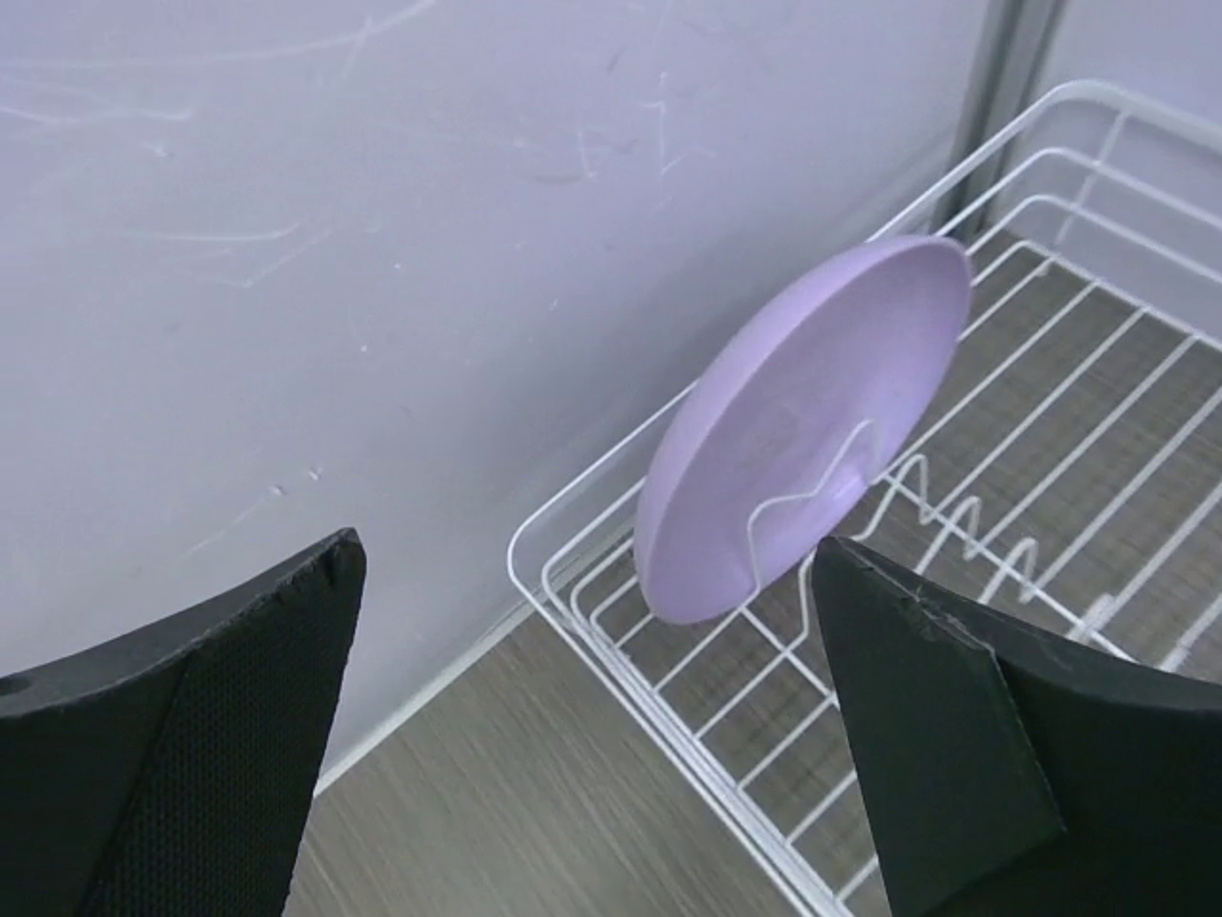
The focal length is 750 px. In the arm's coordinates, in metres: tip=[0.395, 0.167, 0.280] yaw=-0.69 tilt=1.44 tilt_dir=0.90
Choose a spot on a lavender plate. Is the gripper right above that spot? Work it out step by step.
Lavender plate: pixel (802, 447)
Where the gripper would land: (683, 779)
Offset right in the picture: about 0.069 m
Offset up in the picture: about 0.126 m
Picture right, in the arm's axes = (cos(yaw), sin(yaw)) = (cos(-0.69), sin(-0.69)) = (0.771, -0.637)
Picture up, in the arm's axes = (-sin(yaw), cos(yaw)) = (0.637, 0.771)
Move = offset right * picture right + offset up * picture up = 0.069 * (0.771, -0.637) + 0.126 * (0.637, 0.771) = (0.133, 0.053) m
New position = tip + move = (0.395, 0.167) + (0.133, 0.053) = (0.528, 0.220) m
Distance to move = sqrt(0.133^2 + 0.053^2) = 0.143 m
Lined up (within 0.02 m)? 0.143 >= 0.02, so no
